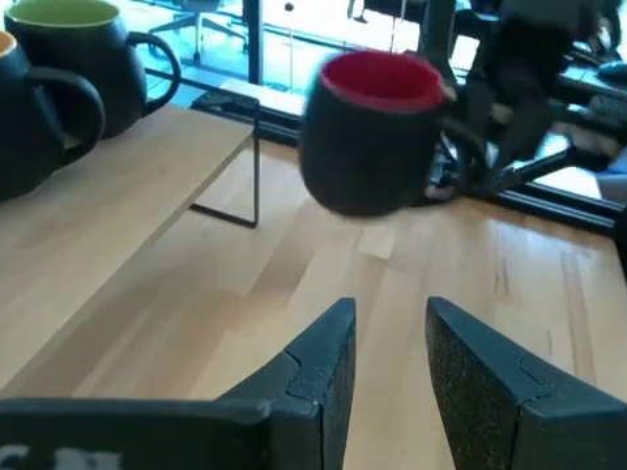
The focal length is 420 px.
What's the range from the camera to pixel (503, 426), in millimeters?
Its depth is about 61 mm.
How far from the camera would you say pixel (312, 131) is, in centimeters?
About 28.0 cm from the camera.
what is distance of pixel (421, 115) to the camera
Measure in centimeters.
25.7 cm, roughly.
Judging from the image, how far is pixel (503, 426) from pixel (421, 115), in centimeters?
Roughly 22.5 cm in a straight line.
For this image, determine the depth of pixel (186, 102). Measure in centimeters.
The camera is 77.2 cm from pixel (186, 102).
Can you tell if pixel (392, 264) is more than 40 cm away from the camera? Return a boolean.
true
